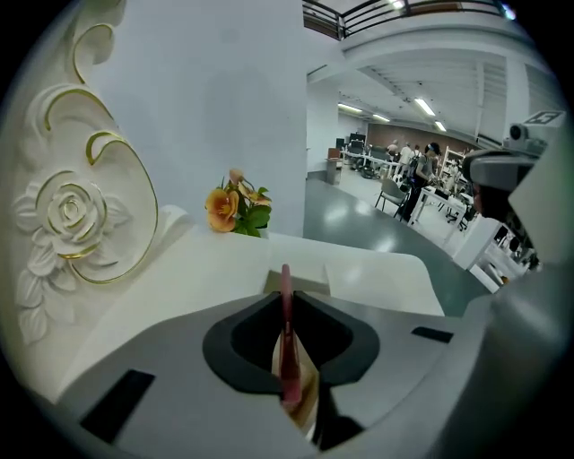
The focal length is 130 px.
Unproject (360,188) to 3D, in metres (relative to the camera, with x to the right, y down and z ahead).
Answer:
(1.880, -0.971, 3.077)

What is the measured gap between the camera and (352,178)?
3.63m

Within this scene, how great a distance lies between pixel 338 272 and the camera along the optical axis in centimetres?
21.8

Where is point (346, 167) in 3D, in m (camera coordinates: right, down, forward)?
(2.200, -2.190, 4.443)

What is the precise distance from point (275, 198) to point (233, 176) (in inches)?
10.87

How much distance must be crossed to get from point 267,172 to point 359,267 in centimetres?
37.5

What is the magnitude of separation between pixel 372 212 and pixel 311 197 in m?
1.16

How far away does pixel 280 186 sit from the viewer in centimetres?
47.0

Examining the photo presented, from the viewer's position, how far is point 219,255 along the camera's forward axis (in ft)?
0.47

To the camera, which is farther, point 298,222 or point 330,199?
point 330,199

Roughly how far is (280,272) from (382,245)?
6.250ft

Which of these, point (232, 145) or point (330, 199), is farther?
point (330, 199)

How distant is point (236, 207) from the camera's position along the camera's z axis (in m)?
0.17

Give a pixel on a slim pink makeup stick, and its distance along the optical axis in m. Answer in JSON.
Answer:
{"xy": [285, 314], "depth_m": 0.095}

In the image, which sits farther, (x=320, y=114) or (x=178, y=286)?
(x=320, y=114)

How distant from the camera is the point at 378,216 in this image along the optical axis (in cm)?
206.5

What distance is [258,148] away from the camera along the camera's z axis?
36.9 centimetres

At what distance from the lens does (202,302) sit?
0.10 meters
